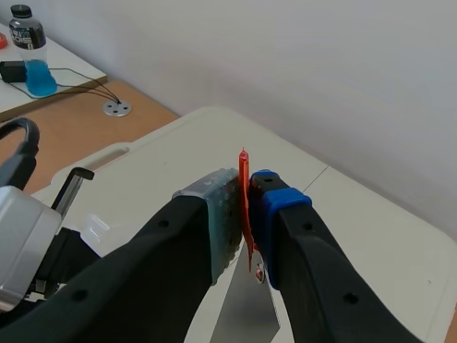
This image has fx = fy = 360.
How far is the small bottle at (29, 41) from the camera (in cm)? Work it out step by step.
Actual size ≈ 22.3 cm
Endpoints: (18, 4), (47, 95)
Apparent size = sqrt((47 - 18)^2 + (95 - 4)^2) = 96 px
Distance = focal length * actual size / apparent size = 360 * 22.3 / 96 = 83.6 cm
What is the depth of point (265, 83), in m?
0.804
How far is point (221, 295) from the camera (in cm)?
44.1
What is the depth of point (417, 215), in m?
0.767
